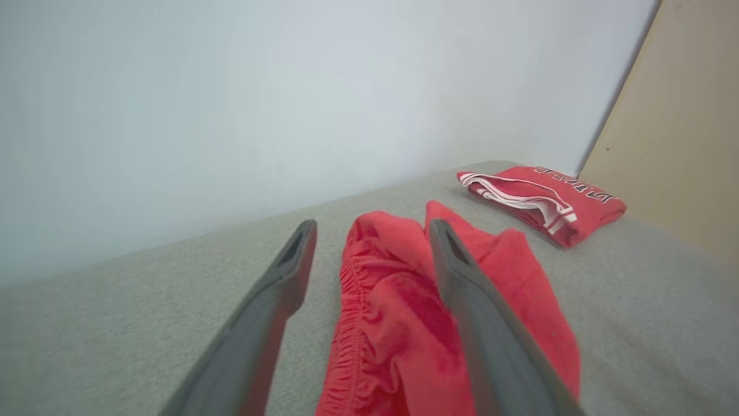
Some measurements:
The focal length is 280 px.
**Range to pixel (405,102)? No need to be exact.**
Approximately 55cm.

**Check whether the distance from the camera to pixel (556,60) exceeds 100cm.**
No.

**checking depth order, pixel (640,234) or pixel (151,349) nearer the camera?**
Pixel (151,349).

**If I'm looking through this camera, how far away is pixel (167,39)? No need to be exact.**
Approximately 32cm.

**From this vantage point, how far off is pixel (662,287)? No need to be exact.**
Approximately 32cm.

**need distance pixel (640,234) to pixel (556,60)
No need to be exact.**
Approximately 53cm.

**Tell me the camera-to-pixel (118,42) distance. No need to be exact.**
Approximately 30cm.

